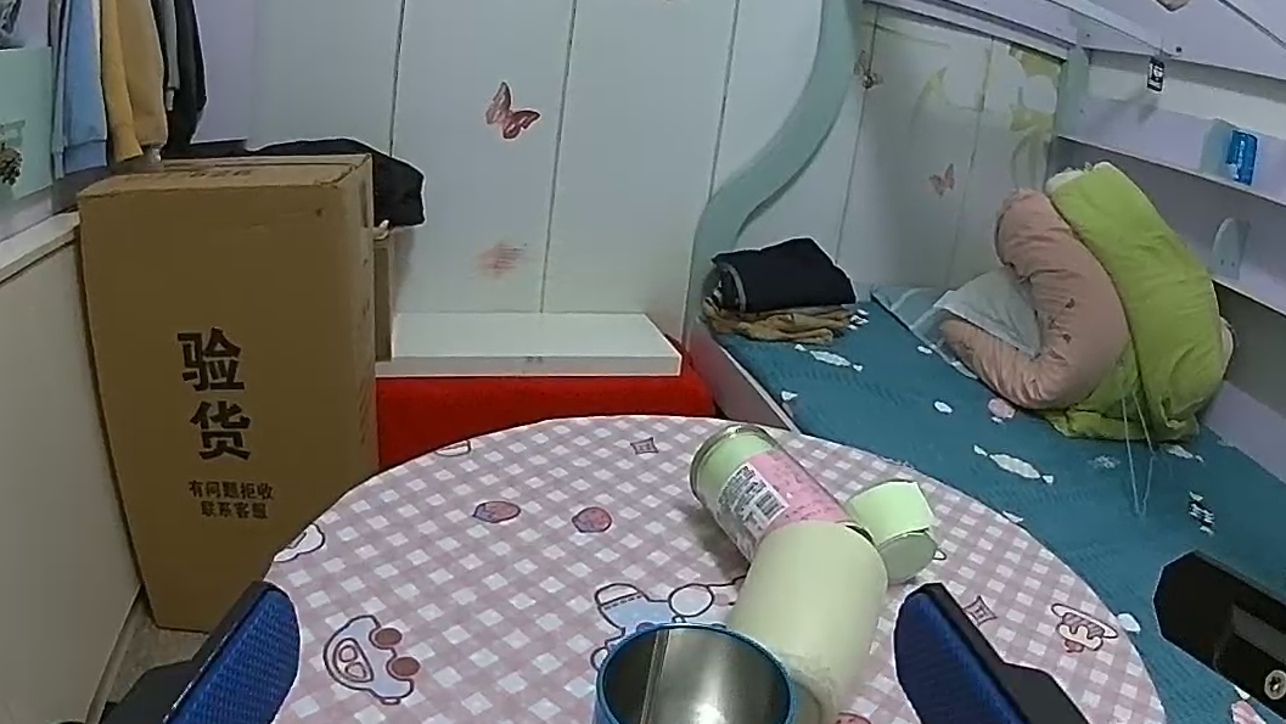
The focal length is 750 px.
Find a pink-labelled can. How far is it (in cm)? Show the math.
Location: (750, 482)
Edges: (725, 531), (803, 467)
Span in the image = √((803 − 725)² + (531 − 467)²) = 101 px
True span ≈ 6.5 cm
Depth = focal length × true span ÷ span in the image = 750 × 6.5 ÷ 101 = 48.3 cm
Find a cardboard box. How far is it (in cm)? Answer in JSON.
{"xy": [229, 279], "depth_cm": 103.2}
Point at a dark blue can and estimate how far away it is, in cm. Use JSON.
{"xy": [689, 707], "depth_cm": 23.7}
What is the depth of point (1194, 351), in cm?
127.7
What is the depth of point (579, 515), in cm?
53.5
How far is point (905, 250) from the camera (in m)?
2.06
